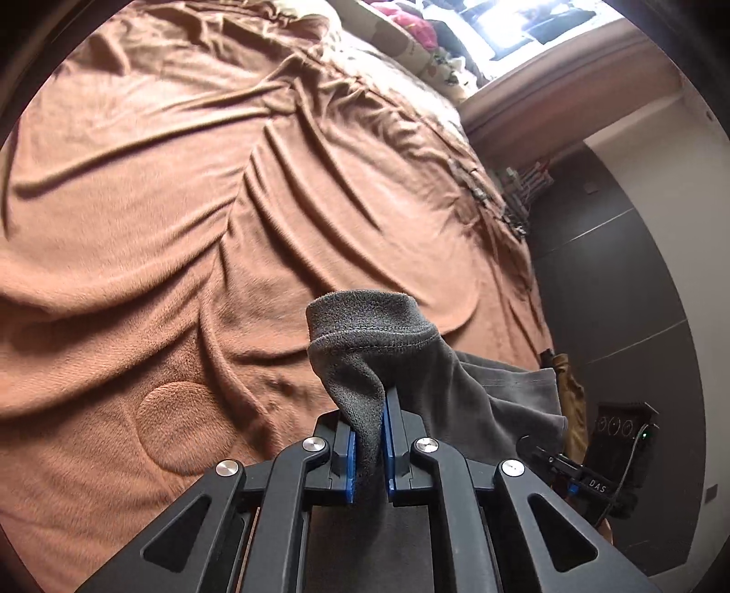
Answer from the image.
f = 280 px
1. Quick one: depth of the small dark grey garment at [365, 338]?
10.9 cm
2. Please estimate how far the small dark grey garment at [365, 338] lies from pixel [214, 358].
9.1 cm
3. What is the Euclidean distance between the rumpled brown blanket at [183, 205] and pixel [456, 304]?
32.4 cm
